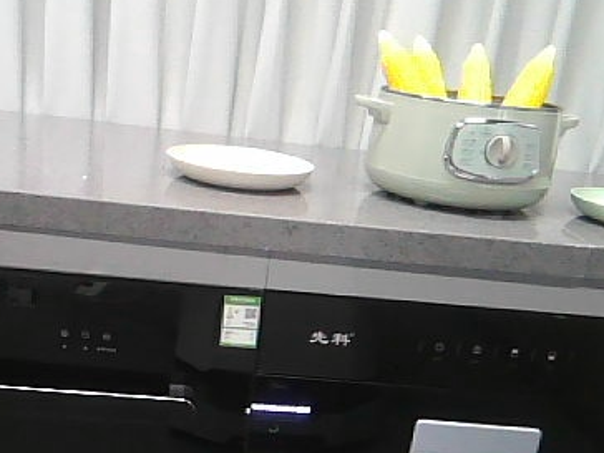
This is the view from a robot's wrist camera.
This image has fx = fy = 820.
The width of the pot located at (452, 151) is 127 mm.
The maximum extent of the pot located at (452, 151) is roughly 229 mm.
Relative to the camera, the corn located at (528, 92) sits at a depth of 1108 mm.
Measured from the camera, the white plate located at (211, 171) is 1023 mm away.
